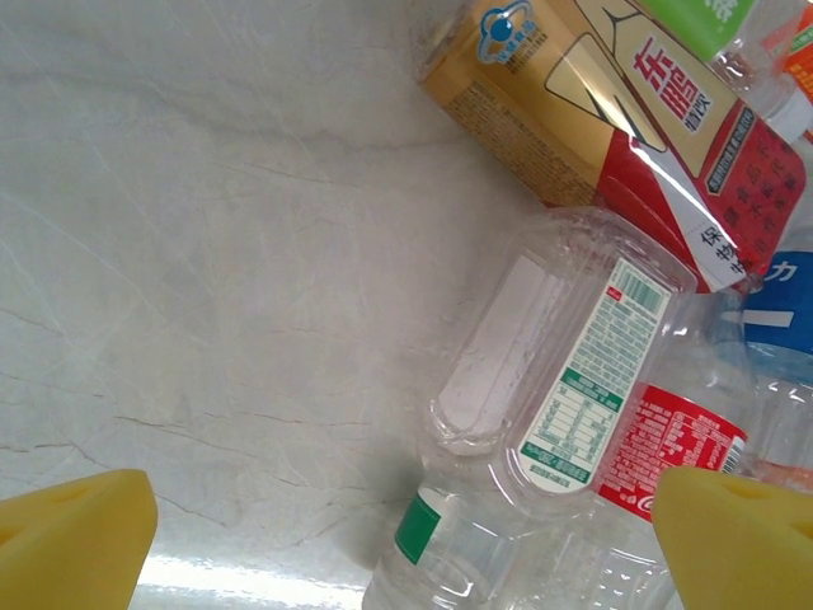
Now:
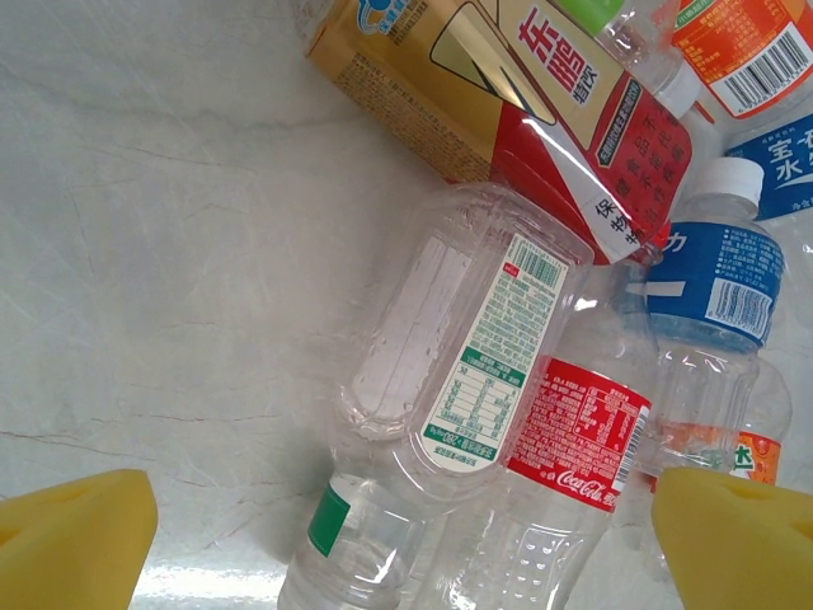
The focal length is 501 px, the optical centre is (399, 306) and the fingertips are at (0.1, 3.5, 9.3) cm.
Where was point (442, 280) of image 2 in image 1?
[542, 301]
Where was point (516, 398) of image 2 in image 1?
[612, 422]
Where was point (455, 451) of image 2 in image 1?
[550, 471]
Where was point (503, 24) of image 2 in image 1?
[619, 54]
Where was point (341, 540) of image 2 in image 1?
[426, 551]
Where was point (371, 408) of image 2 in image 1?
[467, 422]
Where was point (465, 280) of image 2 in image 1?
[566, 302]
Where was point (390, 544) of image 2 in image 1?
[473, 559]
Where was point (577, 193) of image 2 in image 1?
[682, 221]
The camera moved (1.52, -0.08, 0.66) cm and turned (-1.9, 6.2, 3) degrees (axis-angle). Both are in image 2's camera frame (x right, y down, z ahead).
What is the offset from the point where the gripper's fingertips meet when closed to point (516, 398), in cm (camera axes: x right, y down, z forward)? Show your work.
Match in image 1: (612, 422)
Lens distortion: small
Corrected for the turn = (612, 422) rotated by (1.9, -6.2, -3) degrees = (554, 391)
Disparity in x = 554 - 516 = 38 px
Pixels from centre = 554 - 399 = 155 px
Depth = (focal length * move right - pixels from centre * move ahead) / disparity = (501 * 1.52 - 155 * 0.66) / 38 = (761.52 - 102.3) / 38 = 659.22 / 38 = 17.3 cm
Right of the camera = (x - centre x) * depth / focal length = (516 - 399) * 17.3 / 501 = 4.0 cm
Down from the camera = (y - centre y) * depth / focal length = (398 - 306) * 17.3 / 501 = 3.2 cm
From the fingertips = (right, down, depth) - fingertips = (4.0, 3.2, 17.3) - (0.1, 3.5, 9.3) = (3.9, -0.3, 8.0) cm
Would closing now pinch that exact spot? no
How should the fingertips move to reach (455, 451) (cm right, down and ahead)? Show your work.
Match in image 1: (550, 471)
Lens distortion: small
Corrected for the turn = (550, 471) rotated by (1.9, -6.2, -3) degrees = (499, 442)
Disparity in x = 499 - 455 = 44 px
Pixels from centre = 499 - 399 = 100 px
Depth = (focal length * move right - pixels from centre * move ahead) / disparity = (501 * 1.52 - 100 * 0.66) / 44 = (761.52 - 66) / 44 = 695.52 / 44 = 15.8 cm
Right of the camera = (x - centre x) * depth / focal length = (455 - 399) * 15.8 / 501 = 1.8 cm
Down from the camera = (y - centre y) * depth / focal length = (451 - 306) * 15.8 / 501 = 4.6 cm
From the fingertips = (right, down, depth) - fingertips = (1.8, 4.6, 15.8) - (0.1, 3.5, 9.3) = (1.7, 1.1, 6.5) cm
Would closing now pinch that exact spot? no
